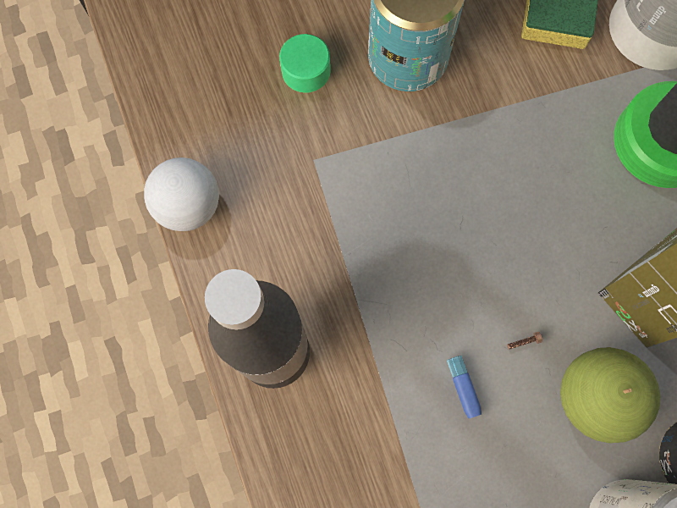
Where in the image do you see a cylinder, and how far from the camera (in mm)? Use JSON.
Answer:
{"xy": [305, 63], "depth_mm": 654}

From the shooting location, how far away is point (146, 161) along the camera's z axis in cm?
66.2

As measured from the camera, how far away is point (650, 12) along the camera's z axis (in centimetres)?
61.7

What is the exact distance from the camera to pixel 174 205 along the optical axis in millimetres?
592

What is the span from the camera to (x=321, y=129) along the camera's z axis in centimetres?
66.8

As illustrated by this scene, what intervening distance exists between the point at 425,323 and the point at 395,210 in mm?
102

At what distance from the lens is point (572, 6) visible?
26.29 inches

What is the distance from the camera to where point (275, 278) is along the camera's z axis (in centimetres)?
63.3

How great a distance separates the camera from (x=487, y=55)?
2.248ft

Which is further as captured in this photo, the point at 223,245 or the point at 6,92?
the point at 6,92

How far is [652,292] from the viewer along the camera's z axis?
1.777 ft

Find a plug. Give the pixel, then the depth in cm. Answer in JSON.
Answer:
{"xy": [465, 387], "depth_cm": 59.4}

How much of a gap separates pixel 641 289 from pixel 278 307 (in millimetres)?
280

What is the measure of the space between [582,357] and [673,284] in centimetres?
9.3

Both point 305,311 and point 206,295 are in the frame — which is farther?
point 305,311

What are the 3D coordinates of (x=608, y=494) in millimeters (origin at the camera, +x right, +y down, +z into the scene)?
(202, 180, 555)

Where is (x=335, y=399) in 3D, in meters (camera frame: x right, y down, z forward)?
(-0.002, 0.119, 0.607)

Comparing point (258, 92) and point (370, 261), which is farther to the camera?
point (258, 92)

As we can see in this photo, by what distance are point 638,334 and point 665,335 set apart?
3.9 cm
